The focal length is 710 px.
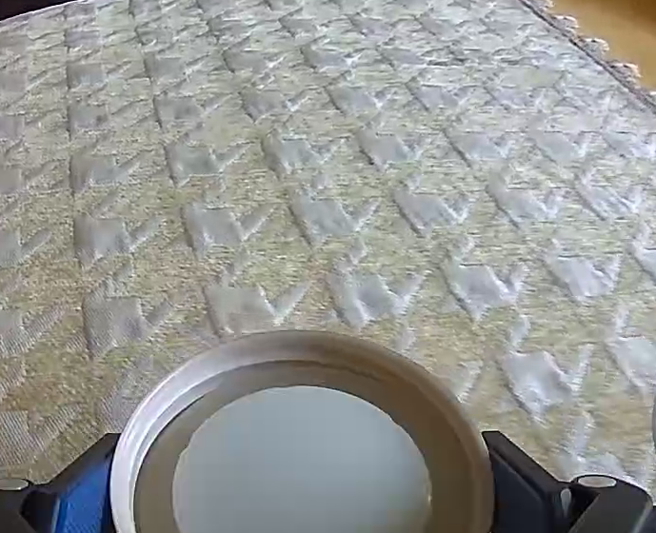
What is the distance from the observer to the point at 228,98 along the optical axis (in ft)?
1.148

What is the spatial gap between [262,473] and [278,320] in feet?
0.373

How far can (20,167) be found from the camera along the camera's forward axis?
301 mm

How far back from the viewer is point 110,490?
0.118 meters

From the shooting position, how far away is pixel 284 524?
4.99 inches

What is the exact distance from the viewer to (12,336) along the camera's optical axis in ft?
0.757

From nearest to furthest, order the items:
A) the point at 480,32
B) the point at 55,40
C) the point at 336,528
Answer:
the point at 336,528
the point at 55,40
the point at 480,32

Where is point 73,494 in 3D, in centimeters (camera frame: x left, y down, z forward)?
(4.1, 3.7, 10.6)

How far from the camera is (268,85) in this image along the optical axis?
0.363 meters

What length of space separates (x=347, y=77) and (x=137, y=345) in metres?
0.202

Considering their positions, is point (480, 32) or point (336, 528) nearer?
point (336, 528)

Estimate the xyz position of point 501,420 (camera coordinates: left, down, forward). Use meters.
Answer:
(-0.055, 0.049, 0.220)

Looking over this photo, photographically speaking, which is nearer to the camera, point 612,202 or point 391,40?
point 612,202

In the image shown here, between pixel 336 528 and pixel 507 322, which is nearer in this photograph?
pixel 336 528

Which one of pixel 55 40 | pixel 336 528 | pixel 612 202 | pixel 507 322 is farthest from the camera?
pixel 55 40

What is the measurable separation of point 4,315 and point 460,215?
0.184 metres

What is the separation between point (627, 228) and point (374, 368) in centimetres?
19.2

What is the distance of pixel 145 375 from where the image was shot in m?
0.224

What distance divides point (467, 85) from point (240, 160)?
0.142 meters

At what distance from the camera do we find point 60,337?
0.232 meters

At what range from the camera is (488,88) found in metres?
0.376

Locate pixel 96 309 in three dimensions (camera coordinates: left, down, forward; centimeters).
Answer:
(8.2, 1.5, 24.3)
